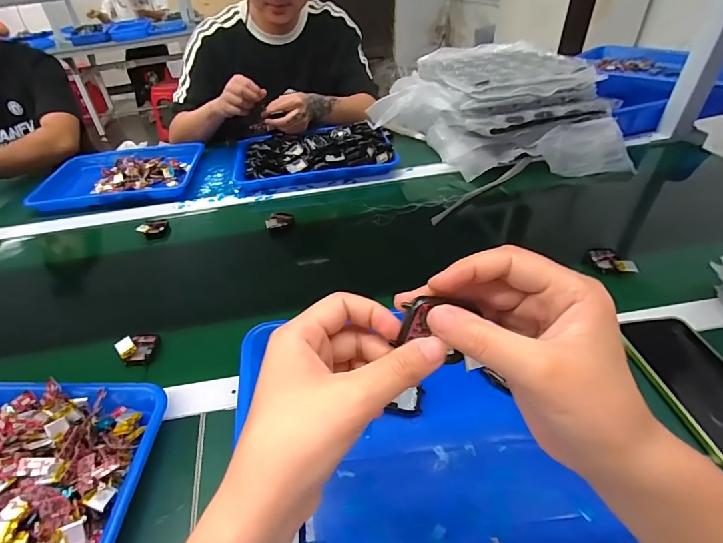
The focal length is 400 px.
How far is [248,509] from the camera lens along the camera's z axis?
6.27 inches

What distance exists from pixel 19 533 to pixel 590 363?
0.426 metres

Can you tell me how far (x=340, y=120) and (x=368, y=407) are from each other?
32.85 inches

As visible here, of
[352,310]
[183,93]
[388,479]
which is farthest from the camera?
[183,93]

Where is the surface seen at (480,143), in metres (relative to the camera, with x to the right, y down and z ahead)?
(0.207, -0.226, 0.746)

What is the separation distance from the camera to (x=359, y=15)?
246.7cm

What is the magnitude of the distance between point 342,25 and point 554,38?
0.786 metres

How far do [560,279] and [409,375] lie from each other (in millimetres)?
89

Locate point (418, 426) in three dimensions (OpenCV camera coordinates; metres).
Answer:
(0.050, 0.141, 0.377)

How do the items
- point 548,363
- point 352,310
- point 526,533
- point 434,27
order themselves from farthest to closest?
point 434,27 → point 526,533 → point 352,310 → point 548,363

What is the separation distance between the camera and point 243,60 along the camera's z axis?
3.198 feet

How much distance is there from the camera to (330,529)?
31.5 cm

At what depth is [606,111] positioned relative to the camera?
765mm

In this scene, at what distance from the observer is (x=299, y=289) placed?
110.9 cm

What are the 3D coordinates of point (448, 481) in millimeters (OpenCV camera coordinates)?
(71, 175, 347)

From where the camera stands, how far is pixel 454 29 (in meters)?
2.382

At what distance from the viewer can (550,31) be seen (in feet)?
4.596

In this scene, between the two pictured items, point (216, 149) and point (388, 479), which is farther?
point (216, 149)

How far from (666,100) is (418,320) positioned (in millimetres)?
842

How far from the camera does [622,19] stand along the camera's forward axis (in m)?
1.332

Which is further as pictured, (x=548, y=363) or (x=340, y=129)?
(x=340, y=129)

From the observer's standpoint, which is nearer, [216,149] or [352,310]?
[352,310]

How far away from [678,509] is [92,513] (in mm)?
388
